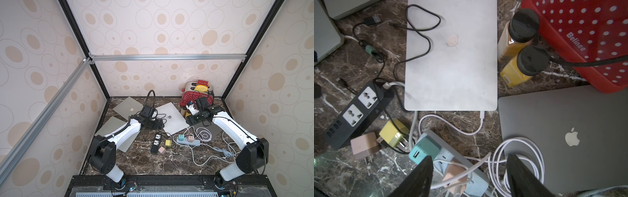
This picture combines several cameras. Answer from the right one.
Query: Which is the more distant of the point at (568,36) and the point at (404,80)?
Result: The point at (404,80) is the more distant one.
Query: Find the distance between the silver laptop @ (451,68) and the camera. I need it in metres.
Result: 0.254 metres, roughly.
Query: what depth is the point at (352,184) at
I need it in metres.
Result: Around 0.265 metres.
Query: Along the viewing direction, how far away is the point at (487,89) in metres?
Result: About 0.251 metres from the camera.
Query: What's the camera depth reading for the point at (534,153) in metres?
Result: Close to 0.244 metres.
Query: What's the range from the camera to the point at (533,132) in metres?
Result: Estimated at 0.247 metres.
